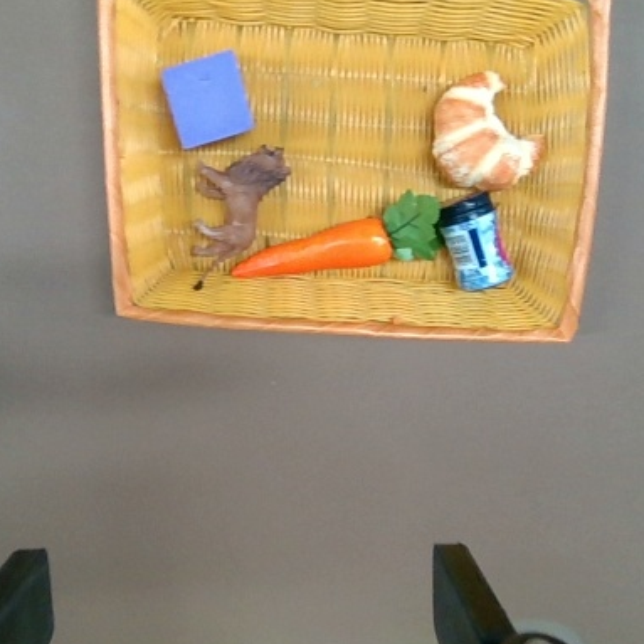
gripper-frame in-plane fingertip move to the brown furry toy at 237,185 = Left 3 centimeters; up 13 centimeters.
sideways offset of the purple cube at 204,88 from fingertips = Left 5 centimeters.
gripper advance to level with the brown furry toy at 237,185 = 42 centimeters.
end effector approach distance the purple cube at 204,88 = 37 centimeters.
